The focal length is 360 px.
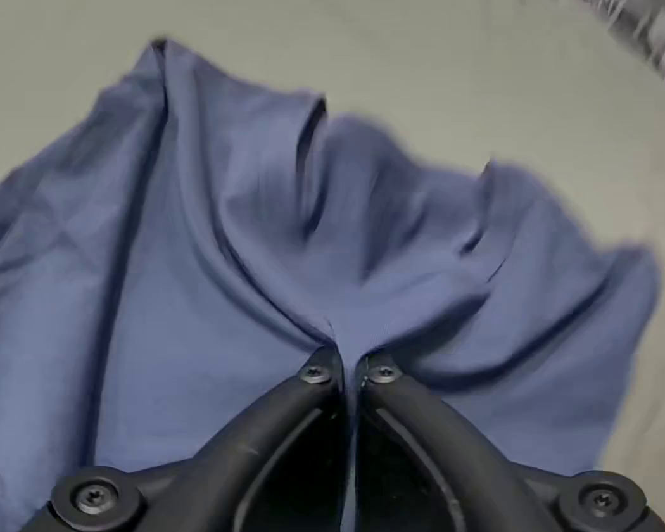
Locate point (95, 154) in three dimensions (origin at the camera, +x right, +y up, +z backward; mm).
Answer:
(-121, 50, -151)

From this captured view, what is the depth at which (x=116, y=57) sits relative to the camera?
0.627 feet

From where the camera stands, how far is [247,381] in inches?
5.20

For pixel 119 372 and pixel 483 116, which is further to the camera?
pixel 483 116

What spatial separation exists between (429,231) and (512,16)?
0.443 m

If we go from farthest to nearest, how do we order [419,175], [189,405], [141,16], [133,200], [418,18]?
1. [418,18]
2. [141,16]
3. [419,175]
4. [133,200]
5. [189,405]

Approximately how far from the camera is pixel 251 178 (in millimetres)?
152

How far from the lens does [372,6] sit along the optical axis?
28.5 cm

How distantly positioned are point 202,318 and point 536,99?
328mm

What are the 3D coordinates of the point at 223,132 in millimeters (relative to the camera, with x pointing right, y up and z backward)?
(-55, 64, -165)

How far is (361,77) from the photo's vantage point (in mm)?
228

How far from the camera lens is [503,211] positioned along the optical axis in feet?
0.558

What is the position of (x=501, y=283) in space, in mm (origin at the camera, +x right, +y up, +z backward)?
(75, -10, -151)

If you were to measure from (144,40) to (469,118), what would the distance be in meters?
0.249

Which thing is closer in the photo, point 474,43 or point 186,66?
point 186,66

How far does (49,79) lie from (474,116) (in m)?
0.309

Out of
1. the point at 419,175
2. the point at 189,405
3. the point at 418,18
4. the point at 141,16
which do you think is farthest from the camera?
the point at 418,18

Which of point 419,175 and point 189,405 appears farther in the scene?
point 419,175

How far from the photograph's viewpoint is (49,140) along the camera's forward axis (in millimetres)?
157

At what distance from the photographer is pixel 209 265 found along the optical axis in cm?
14.2

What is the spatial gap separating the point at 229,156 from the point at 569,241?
0.589ft

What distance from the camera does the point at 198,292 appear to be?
0.472ft

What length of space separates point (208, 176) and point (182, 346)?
0.247 ft
